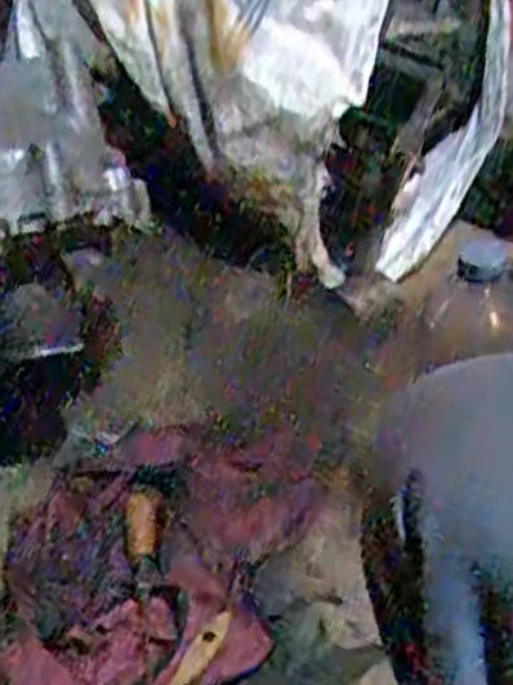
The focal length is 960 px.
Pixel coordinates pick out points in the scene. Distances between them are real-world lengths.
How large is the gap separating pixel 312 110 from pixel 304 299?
0.633 ft

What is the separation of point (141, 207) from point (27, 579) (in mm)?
346

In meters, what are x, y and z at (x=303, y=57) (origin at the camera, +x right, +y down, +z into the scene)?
(0.048, -0.290, 0.994)

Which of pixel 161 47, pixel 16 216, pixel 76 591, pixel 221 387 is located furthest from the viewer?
pixel 161 47

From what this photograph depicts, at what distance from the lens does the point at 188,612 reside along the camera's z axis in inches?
32.63

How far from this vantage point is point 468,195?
1173 mm

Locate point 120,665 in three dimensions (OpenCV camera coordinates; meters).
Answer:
(-0.114, 0.271, 0.793)

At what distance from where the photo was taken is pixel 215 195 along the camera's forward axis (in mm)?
1080

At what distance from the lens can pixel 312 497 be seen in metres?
0.876

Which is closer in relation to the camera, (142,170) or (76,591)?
(76,591)

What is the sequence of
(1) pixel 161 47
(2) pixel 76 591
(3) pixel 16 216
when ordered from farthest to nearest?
(1) pixel 161 47
(2) pixel 76 591
(3) pixel 16 216

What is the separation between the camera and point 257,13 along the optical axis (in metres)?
1.025

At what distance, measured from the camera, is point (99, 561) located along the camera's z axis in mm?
842

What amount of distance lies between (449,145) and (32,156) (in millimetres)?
539

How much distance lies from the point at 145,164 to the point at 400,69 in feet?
0.999

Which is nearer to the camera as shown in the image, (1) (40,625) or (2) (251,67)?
(1) (40,625)

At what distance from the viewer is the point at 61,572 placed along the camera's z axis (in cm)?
84.1

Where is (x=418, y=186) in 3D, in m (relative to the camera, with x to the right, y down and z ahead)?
(0.185, -0.178, 1.112)

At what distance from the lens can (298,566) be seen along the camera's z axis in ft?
2.771

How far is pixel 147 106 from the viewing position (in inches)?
42.63

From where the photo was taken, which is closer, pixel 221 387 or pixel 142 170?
pixel 221 387

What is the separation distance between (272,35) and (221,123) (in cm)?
10.3

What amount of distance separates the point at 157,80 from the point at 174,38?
0.048m
